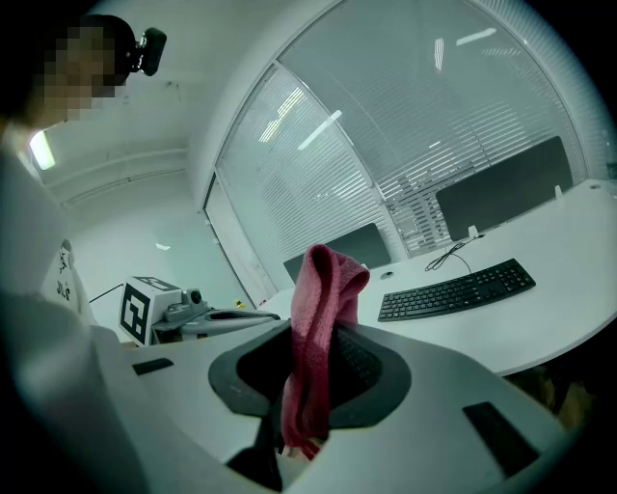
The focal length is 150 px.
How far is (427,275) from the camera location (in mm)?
463

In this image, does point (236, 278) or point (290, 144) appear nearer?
point (290, 144)

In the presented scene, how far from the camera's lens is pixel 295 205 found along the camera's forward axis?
3.218ft

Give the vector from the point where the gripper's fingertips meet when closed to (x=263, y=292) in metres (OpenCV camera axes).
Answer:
(-0.641, 0.549, 1.752)

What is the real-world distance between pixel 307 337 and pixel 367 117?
89.0cm

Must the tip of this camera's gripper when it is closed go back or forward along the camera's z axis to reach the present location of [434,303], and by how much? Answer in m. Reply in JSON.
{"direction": "forward", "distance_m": 0.204}

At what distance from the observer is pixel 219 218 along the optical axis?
1.85 metres

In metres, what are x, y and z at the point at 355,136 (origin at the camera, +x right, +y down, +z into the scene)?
(0.222, -0.570, 0.619)

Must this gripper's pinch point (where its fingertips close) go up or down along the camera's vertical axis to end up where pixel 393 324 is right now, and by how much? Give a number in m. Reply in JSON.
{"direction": "down", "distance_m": 0.166}

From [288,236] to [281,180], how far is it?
1.378ft

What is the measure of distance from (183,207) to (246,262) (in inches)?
55.31

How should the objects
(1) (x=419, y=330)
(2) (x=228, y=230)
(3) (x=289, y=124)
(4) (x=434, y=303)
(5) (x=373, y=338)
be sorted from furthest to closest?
(2) (x=228, y=230), (3) (x=289, y=124), (4) (x=434, y=303), (1) (x=419, y=330), (5) (x=373, y=338)

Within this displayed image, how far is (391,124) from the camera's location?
508mm

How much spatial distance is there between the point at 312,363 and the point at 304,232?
955 millimetres

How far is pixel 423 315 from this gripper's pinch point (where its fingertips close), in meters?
0.38

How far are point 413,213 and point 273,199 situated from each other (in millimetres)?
936

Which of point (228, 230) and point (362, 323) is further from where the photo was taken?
point (228, 230)

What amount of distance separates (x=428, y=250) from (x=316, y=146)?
83.3 cm

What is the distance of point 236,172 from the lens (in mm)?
1204

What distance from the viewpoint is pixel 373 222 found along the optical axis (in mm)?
743

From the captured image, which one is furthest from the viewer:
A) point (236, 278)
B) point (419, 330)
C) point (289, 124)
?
point (236, 278)

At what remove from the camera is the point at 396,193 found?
0.62 m

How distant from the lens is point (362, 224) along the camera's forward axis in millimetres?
781

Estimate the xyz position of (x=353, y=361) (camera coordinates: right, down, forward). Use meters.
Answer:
(0.025, 0.068, 0.072)

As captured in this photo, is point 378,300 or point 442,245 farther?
point 442,245

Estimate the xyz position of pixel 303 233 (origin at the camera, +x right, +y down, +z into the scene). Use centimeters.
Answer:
(-6.1, -10.1, 102.7)

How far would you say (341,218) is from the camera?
835 mm
